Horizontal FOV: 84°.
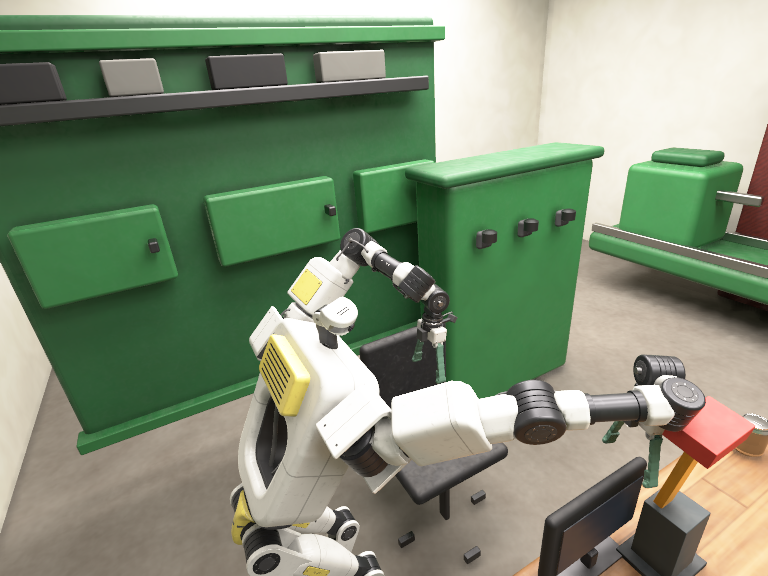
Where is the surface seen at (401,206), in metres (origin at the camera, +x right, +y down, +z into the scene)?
(0.103, -0.479, 2.487)

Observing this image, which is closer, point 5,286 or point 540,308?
point 540,308

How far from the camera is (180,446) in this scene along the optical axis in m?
2.750

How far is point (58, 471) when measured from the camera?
8.633 feet

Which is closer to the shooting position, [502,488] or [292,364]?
[292,364]

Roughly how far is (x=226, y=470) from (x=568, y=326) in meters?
2.464

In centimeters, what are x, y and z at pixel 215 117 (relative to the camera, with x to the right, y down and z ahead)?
(-78.6, -79.5, 197.4)

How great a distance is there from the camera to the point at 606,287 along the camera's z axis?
433.6 cm

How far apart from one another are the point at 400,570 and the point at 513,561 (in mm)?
522

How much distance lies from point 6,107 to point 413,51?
1.833 metres

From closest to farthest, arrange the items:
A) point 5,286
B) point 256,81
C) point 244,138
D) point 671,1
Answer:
1. point 256,81
2. point 244,138
3. point 5,286
4. point 671,1

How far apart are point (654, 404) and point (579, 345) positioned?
112.21 inches

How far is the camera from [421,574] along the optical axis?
1928mm

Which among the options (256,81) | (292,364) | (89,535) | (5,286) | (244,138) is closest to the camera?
(292,364)

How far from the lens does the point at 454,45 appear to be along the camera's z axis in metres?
4.776

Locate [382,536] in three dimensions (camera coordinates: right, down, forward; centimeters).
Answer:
(-0.7, 123.5, 210.4)

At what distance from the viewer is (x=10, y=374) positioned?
2.913 metres

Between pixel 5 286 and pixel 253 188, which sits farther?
pixel 5 286

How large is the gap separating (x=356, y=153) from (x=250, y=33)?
2.486 ft

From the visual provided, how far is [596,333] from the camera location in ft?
11.784

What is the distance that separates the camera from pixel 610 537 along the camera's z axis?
1159mm

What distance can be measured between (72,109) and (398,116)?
152.7cm

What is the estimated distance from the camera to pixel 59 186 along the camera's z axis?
1.786m
